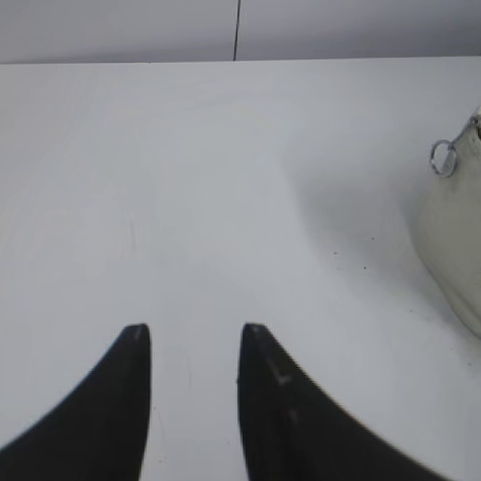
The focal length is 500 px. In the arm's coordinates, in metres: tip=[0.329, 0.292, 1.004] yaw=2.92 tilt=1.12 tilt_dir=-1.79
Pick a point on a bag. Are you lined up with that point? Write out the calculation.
Bag: at (471, 232)
Going straight down, the gripper lands: below the image
Error right in the image ≈ 0.208 m
Error up in the image ≈ 0.193 m
Image right, in the arm's axes = (cos(yaw), sin(yaw)) = (cos(2.92), sin(2.92)) = (-0.976, 0.220)
Image up, in the arm's axes = (-sin(yaw), cos(yaw)) = (-0.220, -0.976)
Move = error right × image right + error up × image up = 0.208 × (-0.976, 0.220) + 0.193 × (-0.220, -0.976) = (-0.245, -0.143) m
Goal = tip + move = (0.329, 0.292) + (-0.245, -0.143) = (0.084, 0.149) m
Distance to move = √((-0.245)² + (-0.143)²) = 0.284 m
Lined up (within 0.02 m)? 0.284 ≥ 0.02, so no
